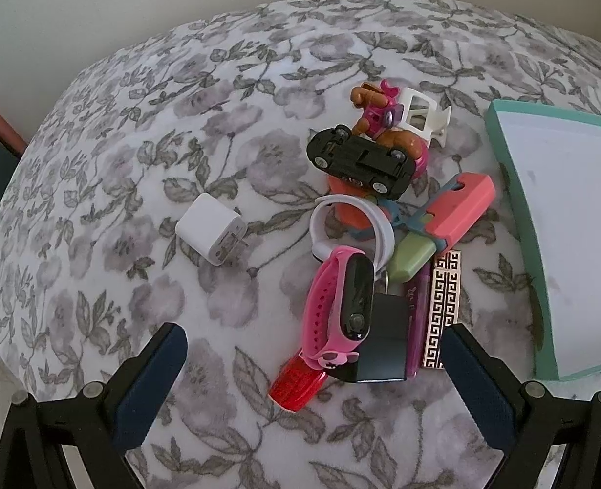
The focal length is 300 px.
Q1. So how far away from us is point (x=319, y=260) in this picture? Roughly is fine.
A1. 20 cm

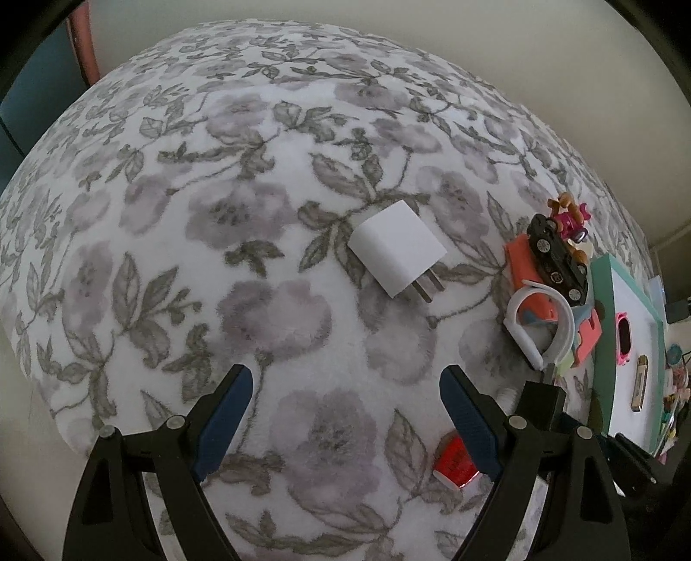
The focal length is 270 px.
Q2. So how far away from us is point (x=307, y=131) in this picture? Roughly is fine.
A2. 19 cm

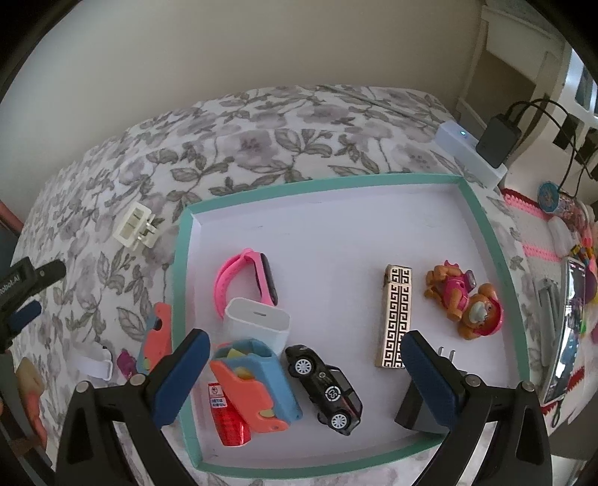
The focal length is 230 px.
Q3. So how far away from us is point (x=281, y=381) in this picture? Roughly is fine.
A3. 12 cm

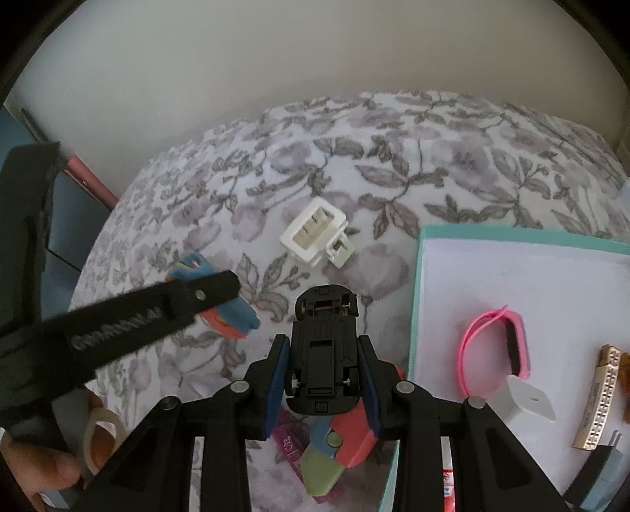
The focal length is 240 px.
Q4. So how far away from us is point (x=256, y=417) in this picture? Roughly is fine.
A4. 7 cm

